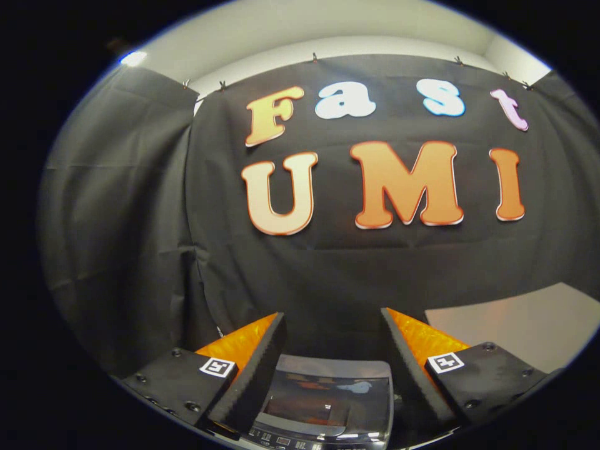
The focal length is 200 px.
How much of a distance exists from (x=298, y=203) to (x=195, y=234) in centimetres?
47.0

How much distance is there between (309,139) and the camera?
69.4cm

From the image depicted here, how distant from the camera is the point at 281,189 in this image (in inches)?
29.06

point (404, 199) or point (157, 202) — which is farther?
point (157, 202)

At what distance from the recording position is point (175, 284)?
719 mm

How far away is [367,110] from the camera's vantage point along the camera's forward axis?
0.608m

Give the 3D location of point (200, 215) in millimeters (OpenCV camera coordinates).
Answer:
(-431, -51, 814)

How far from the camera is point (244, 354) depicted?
8.7 centimetres

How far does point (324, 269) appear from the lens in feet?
2.252

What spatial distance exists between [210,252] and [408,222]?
2.526 feet

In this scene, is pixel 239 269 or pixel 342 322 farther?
pixel 239 269

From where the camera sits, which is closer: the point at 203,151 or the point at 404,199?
the point at 404,199

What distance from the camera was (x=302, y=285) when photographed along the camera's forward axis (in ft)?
2.374

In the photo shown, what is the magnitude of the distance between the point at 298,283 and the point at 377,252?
0.316 meters

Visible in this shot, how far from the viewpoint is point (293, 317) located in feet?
2.460

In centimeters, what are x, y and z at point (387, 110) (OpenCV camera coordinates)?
(29.0, -48.2, 57.9)

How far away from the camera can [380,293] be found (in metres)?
0.615

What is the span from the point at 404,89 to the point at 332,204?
611 mm

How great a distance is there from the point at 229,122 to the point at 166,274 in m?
0.832

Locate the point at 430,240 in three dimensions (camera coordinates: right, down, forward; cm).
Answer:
(40.7, 5.5, 54.6)

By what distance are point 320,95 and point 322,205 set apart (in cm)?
53.2

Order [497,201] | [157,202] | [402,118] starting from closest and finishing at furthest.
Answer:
[497,201] < [402,118] < [157,202]

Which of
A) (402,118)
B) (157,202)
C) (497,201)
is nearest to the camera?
(497,201)
